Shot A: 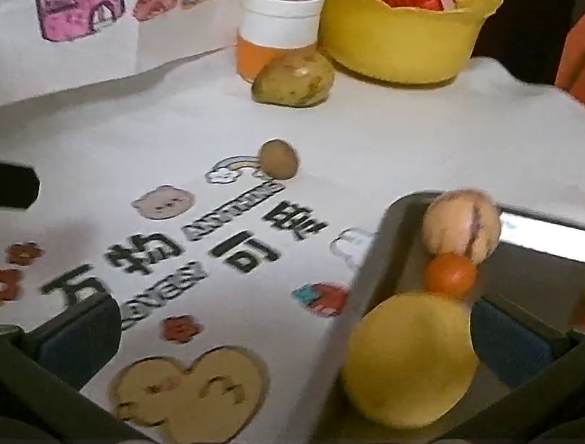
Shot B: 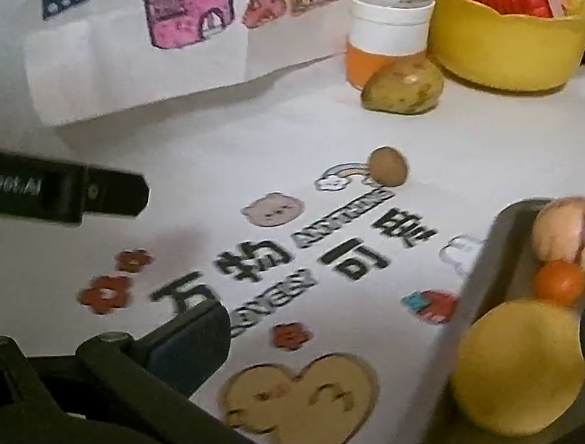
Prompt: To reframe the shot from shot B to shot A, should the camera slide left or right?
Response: Right.

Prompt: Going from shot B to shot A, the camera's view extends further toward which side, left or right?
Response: Right.

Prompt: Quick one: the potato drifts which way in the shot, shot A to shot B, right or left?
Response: Right.

